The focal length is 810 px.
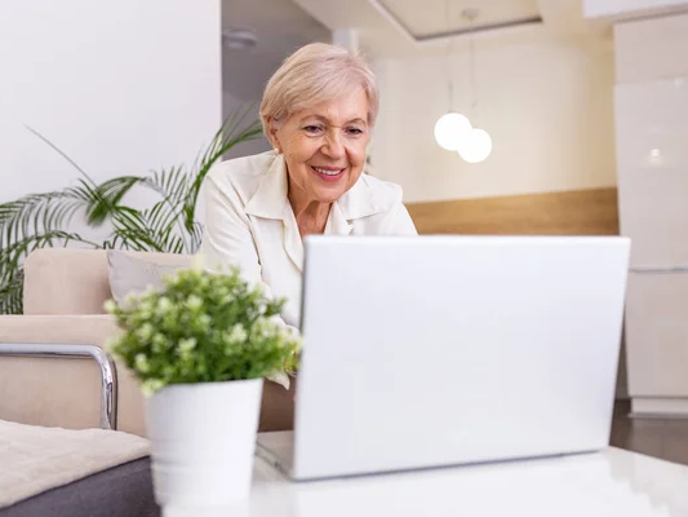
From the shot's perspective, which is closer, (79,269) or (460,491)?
(460,491)

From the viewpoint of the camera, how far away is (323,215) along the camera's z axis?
1600 mm

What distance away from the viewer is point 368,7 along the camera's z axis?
557cm

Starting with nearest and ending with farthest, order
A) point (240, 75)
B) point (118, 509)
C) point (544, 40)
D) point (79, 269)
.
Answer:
1. point (118, 509)
2. point (79, 269)
3. point (544, 40)
4. point (240, 75)

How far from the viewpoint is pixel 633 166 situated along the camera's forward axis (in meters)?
5.12

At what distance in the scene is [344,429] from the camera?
33.2 inches

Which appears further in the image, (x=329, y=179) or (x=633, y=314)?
(x=633, y=314)

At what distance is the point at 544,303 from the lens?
894 millimetres

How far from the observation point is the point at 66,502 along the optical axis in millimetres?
1248

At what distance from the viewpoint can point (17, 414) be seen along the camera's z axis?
2053 mm

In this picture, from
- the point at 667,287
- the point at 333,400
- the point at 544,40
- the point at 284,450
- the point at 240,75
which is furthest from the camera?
the point at 240,75

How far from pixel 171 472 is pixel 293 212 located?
85 cm

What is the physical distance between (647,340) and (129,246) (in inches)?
135

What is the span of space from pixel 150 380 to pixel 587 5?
5108 millimetres

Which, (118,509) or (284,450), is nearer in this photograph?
(284,450)

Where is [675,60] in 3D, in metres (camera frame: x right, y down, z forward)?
(2.12, -1.26, 5.12)

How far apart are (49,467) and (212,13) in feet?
10.2

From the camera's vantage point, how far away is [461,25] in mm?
6191

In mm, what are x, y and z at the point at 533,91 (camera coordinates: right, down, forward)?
(1485, -1308, 6294)

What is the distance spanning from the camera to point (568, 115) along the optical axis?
615cm

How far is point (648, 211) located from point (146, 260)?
12.1 ft

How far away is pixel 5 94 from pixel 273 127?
1693 mm

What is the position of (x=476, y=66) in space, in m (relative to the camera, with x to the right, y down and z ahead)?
(1.08, -1.55, 6.51)
